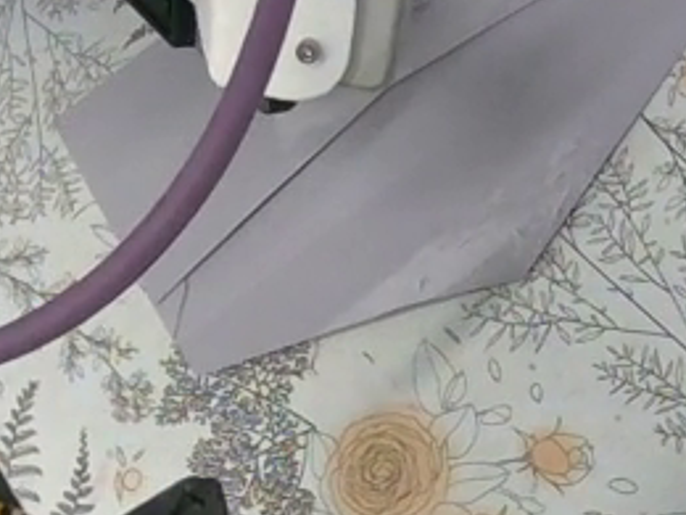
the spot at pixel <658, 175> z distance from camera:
35.5 cm
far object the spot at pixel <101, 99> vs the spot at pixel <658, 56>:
The spot at pixel <101, 99>
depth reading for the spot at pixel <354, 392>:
36.9 cm
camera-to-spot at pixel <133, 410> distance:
39.9 cm
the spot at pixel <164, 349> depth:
40.2 cm
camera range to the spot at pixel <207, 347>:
39.6 cm
